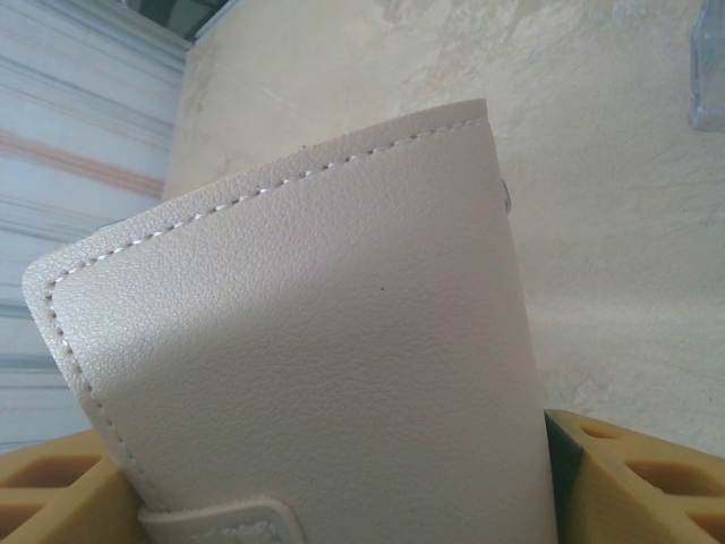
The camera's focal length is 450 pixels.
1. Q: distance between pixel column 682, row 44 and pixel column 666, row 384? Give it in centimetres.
around 16.5 centimetres
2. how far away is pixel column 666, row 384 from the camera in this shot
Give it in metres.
around 0.197 metres
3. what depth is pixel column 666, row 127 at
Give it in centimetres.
around 21.6 centimetres
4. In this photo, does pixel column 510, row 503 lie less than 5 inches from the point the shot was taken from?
yes
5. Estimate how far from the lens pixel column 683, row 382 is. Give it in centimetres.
around 19.3 centimetres
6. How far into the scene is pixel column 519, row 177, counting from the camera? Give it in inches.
around 10.5 inches
